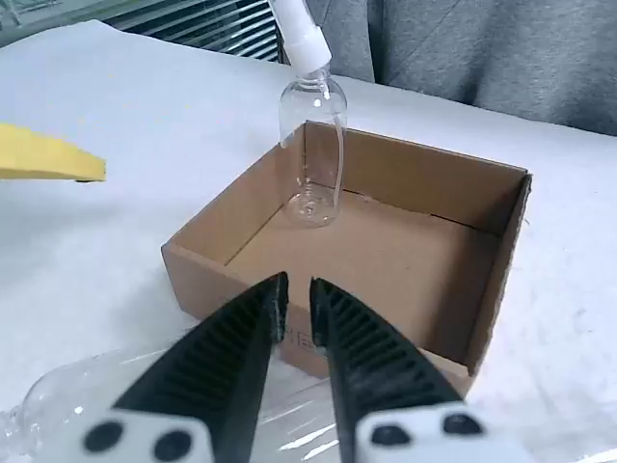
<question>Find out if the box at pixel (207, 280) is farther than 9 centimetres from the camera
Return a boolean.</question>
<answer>True</answer>
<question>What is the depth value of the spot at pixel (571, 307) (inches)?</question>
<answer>Around 10.3 inches.</answer>
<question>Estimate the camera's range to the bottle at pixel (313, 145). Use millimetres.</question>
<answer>Around 293 millimetres.</answer>
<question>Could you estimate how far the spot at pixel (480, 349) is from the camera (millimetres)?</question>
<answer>Around 182 millimetres.</answer>
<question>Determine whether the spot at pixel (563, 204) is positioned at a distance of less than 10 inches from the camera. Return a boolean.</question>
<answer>False</answer>
